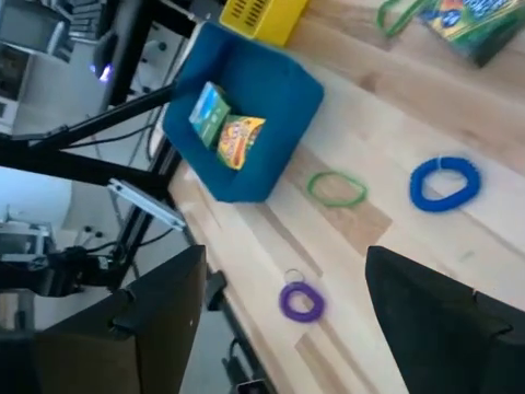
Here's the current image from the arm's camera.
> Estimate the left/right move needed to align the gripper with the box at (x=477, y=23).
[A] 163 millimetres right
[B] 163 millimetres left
A
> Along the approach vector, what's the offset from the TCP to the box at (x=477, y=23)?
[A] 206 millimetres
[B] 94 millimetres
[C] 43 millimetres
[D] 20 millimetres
A
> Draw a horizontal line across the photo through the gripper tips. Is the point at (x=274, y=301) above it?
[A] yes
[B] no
B
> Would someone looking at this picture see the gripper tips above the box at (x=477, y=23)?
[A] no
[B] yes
A
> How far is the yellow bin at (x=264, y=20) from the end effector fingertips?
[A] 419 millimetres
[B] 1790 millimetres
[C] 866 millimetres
A
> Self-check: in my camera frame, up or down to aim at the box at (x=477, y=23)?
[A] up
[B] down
A
